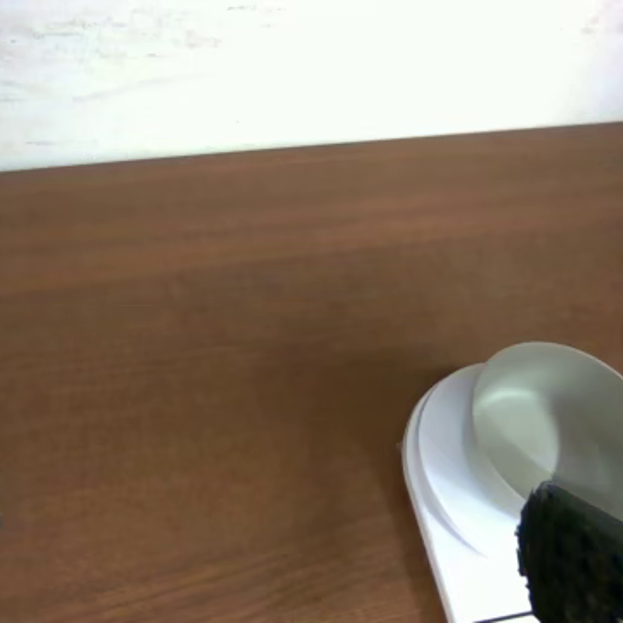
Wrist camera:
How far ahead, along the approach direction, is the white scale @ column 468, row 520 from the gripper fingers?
18.5 cm
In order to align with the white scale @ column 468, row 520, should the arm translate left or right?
right
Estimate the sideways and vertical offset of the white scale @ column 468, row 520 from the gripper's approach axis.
right: 12.5 cm, down: 19.7 cm
